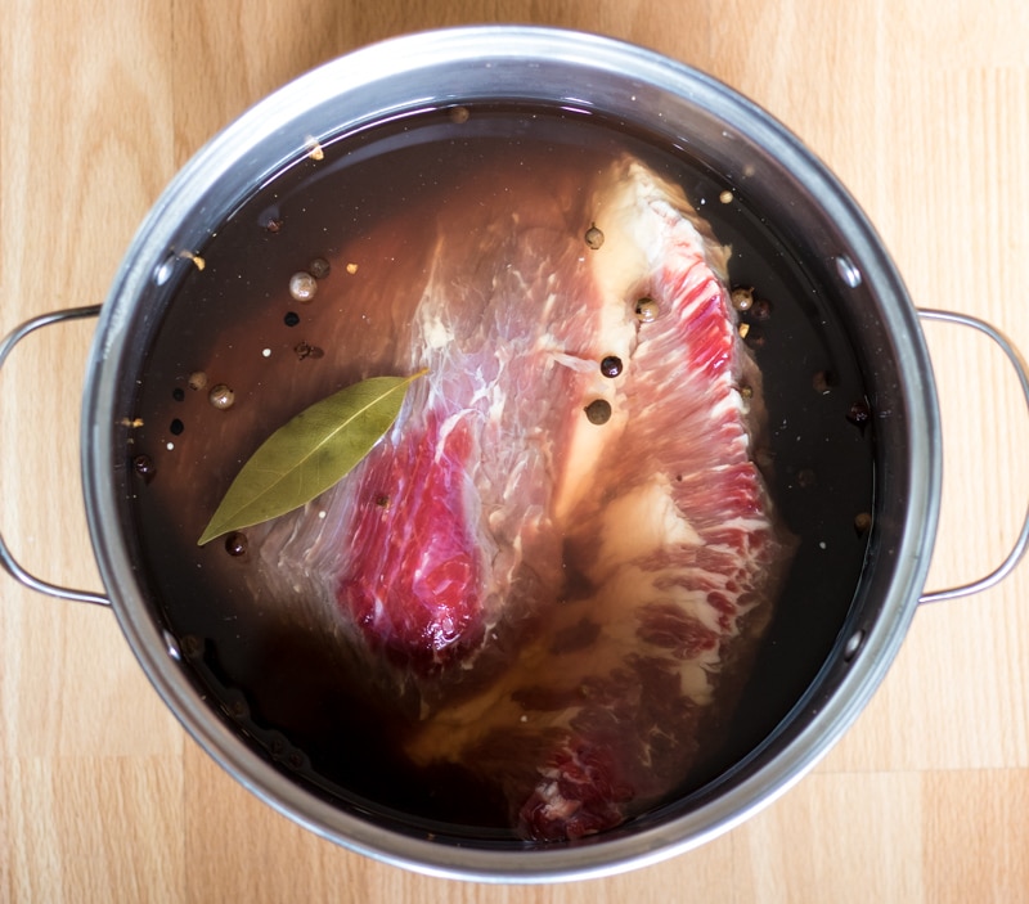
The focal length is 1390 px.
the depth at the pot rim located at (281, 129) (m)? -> Somewhere near 0.391 meters.
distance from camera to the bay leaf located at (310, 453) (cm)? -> Roughly 39.3 centimeters.
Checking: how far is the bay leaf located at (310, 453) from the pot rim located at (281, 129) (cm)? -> Roughly 9.2 centimeters.
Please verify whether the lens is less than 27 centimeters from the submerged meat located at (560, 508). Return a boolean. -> False
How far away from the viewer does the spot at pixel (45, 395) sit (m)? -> Close to 0.424 meters.
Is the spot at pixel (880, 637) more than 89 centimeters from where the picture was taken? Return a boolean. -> False
